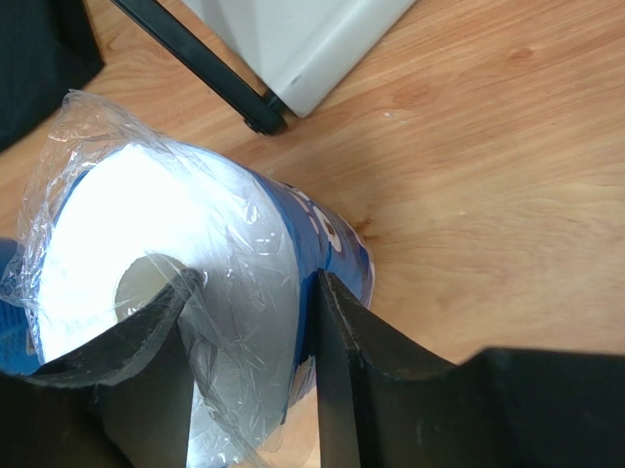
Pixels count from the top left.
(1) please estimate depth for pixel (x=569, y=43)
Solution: I'd say 212 mm.
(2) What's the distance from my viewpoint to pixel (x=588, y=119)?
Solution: 209 mm.
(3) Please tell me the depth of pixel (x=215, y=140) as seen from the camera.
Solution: 261 mm.
